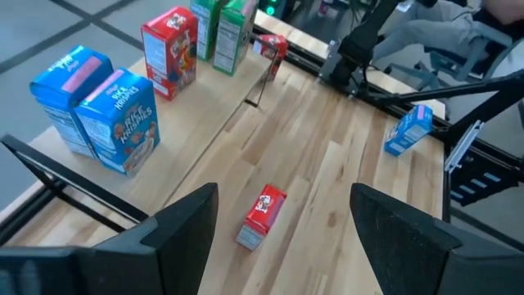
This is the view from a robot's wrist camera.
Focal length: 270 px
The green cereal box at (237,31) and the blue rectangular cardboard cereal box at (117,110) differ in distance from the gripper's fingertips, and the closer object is the blue rectangular cardboard cereal box.
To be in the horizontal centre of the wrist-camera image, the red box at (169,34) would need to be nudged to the right.
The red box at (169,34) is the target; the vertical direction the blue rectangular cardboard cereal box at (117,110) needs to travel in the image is up.
